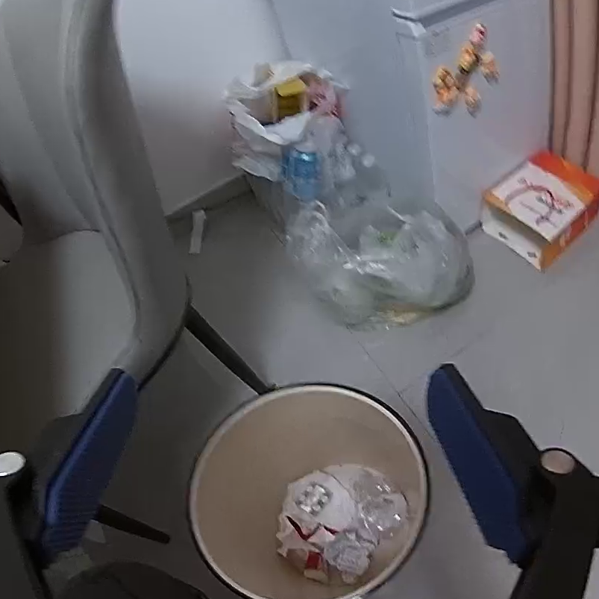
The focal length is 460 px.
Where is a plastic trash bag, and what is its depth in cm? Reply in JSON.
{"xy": [381, 263], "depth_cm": 86.8}
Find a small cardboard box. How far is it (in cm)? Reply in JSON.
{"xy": [547, 203], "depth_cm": 93.8}
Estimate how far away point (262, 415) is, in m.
0.491
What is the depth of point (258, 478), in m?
0.541
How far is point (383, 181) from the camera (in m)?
1.089
